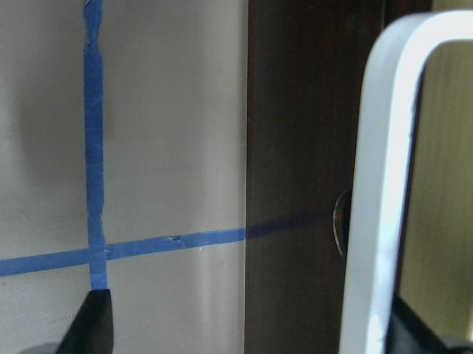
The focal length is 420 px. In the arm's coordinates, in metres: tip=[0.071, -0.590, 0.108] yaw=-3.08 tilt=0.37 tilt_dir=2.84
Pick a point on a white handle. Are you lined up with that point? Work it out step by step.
White handle: at (402, 49)
Where the gripper would land: (163, 200)
Offset right in the picture ≈ 0.038 m
Offset up in the picture ≈ 0.092 m
Picture right, in the arm's axes = (cos(yaw), sin(yaw)) = (cos(-3.08), sin(-3.08)) = (-0.998, -0.062)
Picture up, in the arm's axes = (-sin(yaw), cos(yaw)) = (0.062, -0.998)
Move = offset right × picture right + offset up × picture up = 0.038 × (-0.998, -0.062) + 0.092 × (0.062, -0.998) = (-0.032, -0.094) m
Target = tip + move = (0.071, -0.590) + (-0.032, -0.094) = (0.039, -0.684) m
Distance to move = √((-0.032)² + (-0.094)²) = 0.099 m
Lined up (within 0.02 m)? 0.099 ≥ 0.02, so no
